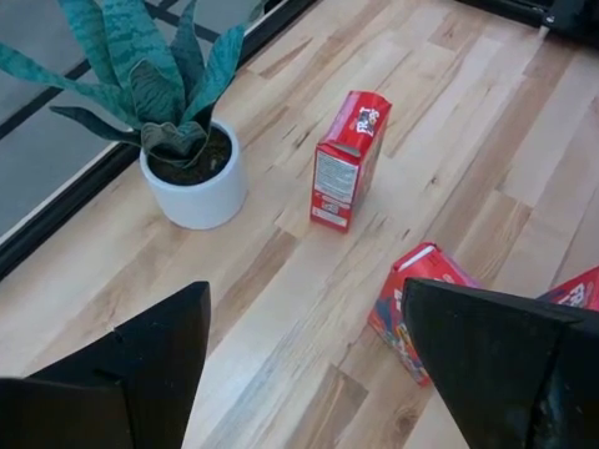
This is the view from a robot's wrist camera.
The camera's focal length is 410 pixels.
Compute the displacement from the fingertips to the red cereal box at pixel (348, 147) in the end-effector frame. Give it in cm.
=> right: 5 cm, then up: 1 cm, then forward: 23 cm
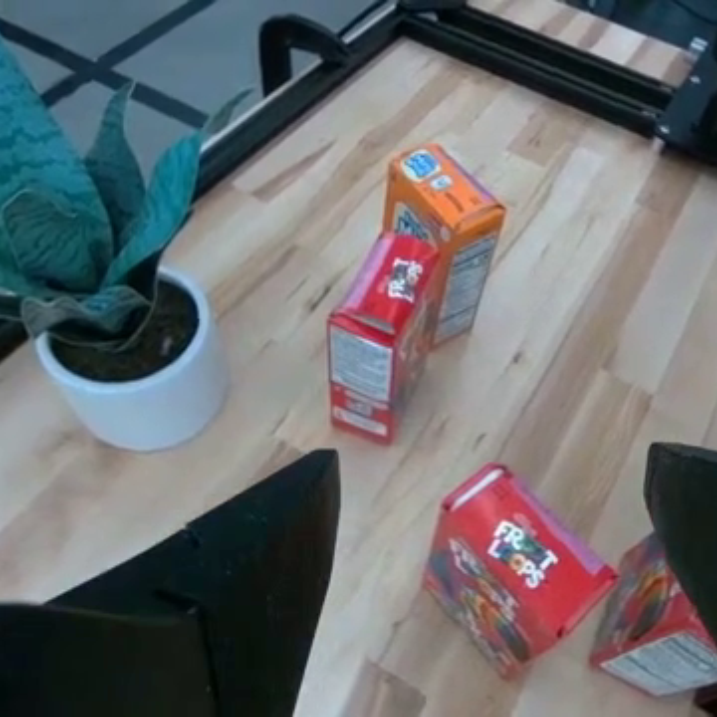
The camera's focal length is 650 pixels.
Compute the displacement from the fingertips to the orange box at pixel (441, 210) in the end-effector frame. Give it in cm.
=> left: 1 cm, then up: 1 cm, then forward: 31 cm
